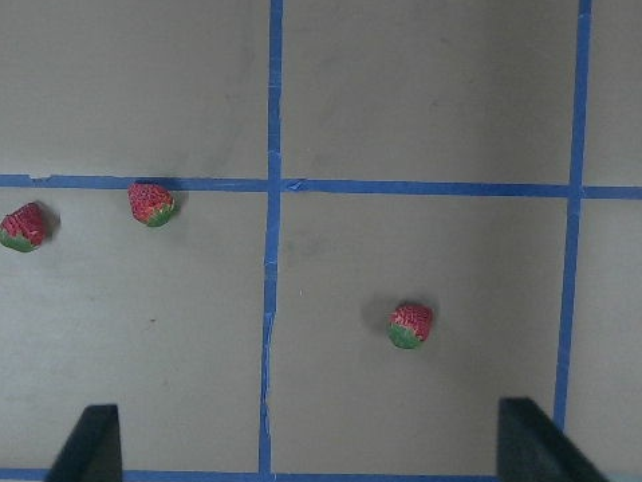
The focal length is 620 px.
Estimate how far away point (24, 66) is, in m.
0.475
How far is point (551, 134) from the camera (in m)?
0.483
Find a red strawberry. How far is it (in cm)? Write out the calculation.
Position in the image: (22, 227)
Edge pixels: (1, 243), (43, 219)
Apparent size = sqrt((43 - 1)^2 + (243 - 219)^2) = 48 px
True size ≈ 3.4 cm
Distance from the camera = focal length * true size / apparent size = 620 * 3.4 / 48 = 43.9 cm
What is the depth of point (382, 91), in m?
0.479
